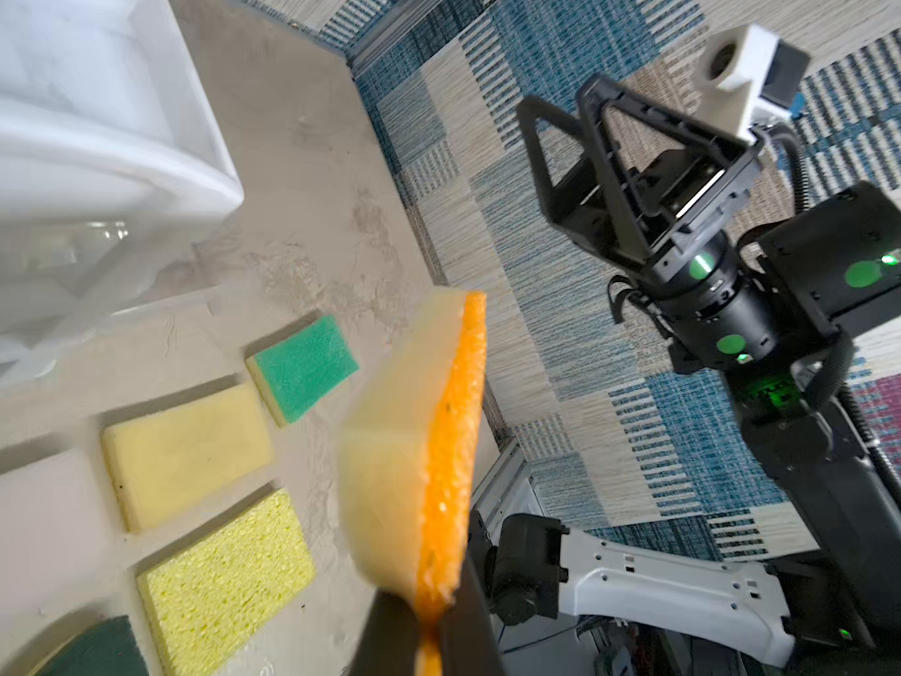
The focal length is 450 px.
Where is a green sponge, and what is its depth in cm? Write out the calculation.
Position in the image: (303, 367)
Opposite edges: (287, 338), (320, 398)
Size in pixels = √((320 − 287)² + (398 − 338)²) = 68 px
Real size ≈ 6.6 cm
Depth = focal length × real size / size in pixels = 450 × 6.6 / 68 = 43.7 cm
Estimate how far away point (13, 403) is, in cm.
27.9
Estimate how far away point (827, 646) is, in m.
0.36
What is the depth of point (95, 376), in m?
0.32
